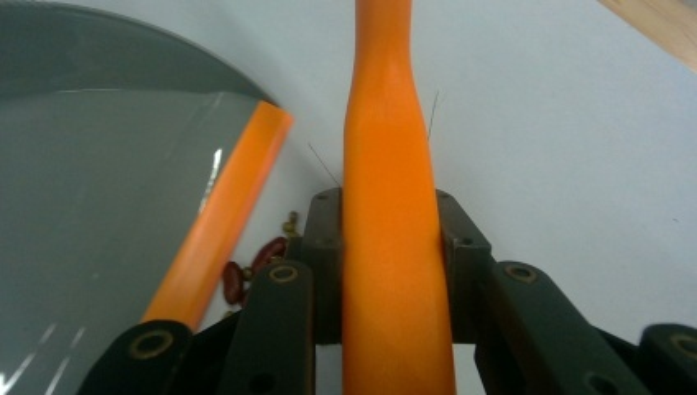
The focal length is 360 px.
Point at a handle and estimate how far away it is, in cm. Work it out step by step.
Location: (385, 165)
Edge pixels: (342, 199), (436, 196)
Apparent span = √((436 − 342)² + (199 − 196)²) = 94 px
Physical span ≈ 2.3 cm
Distance from the camera = focal length × physical span ÷ apparent span = 360 × 2.3 ÷ 94 = 8.8 cm
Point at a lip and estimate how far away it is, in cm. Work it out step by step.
Location: (222, 214)
Edge pixels: (202, 209), (243, 230)
Apparent span = √((243 − 202)² + (230 − 209)²) = 46 px
Physical span ≈ 1.8 cm
Distance from the camera = focal length × physical span ÷ apparent span = 360 × 1.8 ÷ 46 = 14.1 cm
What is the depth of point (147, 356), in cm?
5.4
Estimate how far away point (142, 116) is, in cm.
16.2
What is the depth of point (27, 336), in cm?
12.2
